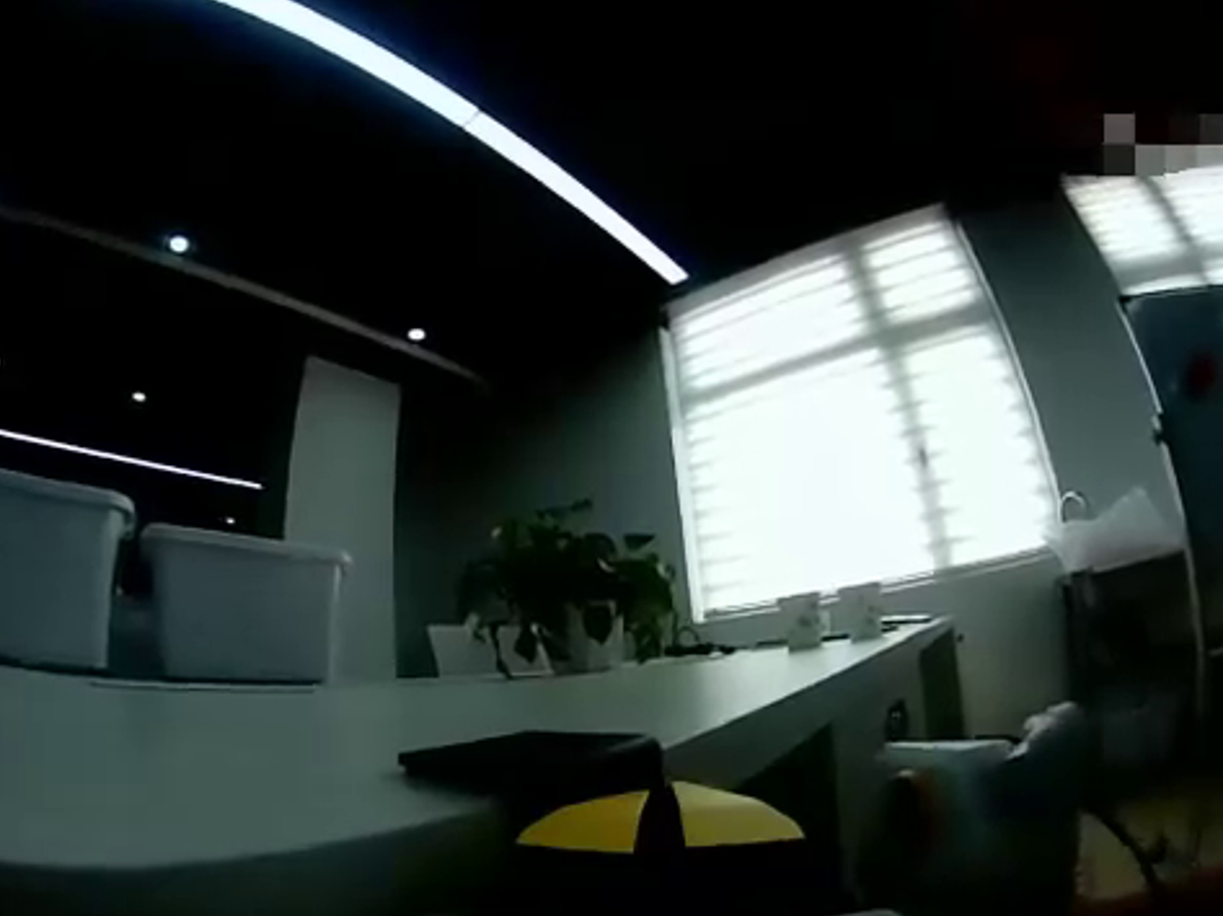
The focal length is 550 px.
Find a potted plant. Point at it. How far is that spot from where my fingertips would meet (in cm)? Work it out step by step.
Where the fingertips would meet: at (650, 735), depth ~ 12.4 cm
Potted plant: at (559, 580), depth ~ 97.0 cm
Forward = object depth - fingertip depth = 97.0 - 12.4 = 84.6 cm
Right of the fingertips ~ -17.9 cm
Down from the fingertips ~ 5.1 cm
Distance = sqrt(forward**2 + right**2 + down**2) = sqrt(84.6**2 + (-17.9)**2 + 5.1**2) = 86.6 cm
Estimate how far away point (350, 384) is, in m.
2.94
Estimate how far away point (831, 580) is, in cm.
226.0
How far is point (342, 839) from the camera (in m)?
0.07
